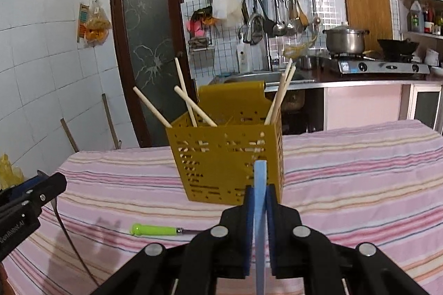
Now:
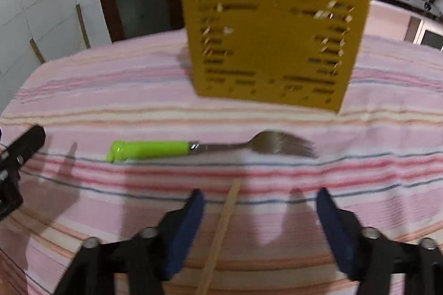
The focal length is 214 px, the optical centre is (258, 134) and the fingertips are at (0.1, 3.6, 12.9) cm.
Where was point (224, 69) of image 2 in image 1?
[200, 185]
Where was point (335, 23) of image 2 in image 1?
[257, 153]
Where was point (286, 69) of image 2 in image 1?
[235, 184]
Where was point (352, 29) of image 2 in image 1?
[270, 155]
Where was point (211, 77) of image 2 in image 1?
[194, 189]
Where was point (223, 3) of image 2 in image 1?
[190, 147]
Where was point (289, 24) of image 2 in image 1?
[230, 158]
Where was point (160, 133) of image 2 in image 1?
[164, 221]
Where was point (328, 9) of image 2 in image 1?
[250, 146]
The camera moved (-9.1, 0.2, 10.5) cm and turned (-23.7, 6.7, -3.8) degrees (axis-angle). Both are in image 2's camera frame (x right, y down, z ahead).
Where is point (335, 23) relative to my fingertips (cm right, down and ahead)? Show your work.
In image 1: (257, 153)
Lens distortion: too large to triangulate
Estimated depth ≈ 14.4 cm
Right of the camera ≈ 6.1 cm
Down from the camera ≈ -8.8 cm
From the fingertips = (right, down, depth) − fingertips = (6.1, -8.8, 14.4) − (0.1, 3.6, 12.9) = (6.0, -12.4, 1.5) cm
Between the fingers? no
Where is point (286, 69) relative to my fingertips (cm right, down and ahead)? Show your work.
In image 1: (235, 184)
Lens distortion: small
Corrected for the turn = (235, 184) rotated by (23.7, -6.7, 3.8) degrees = (209, 92)
Shift in x = 209 − 286 = -77 px
Pixels from centre = 209 − 258 = -49 px
Depth = (focal length × move right − pixels from centre × move ahead) ÷ shift = (214 × (-9.1) − (-49) × 10.5) ÷ (-77) = (-1947.4 − (-514.5)) ÷ (-77) = -1432.9 ÷ (-77) = 18.6 cm
Right of the camera ≈ 2.6 cm
Down from the camera ≈ -5.9 cm
From the fingertips = (right, down, depth) − fingertips = (2.6, -5.9, 18.6) − (0.1, 3.6, 12.9) = (2.5, -9.5, 5.7) cm
Between the fingers? no
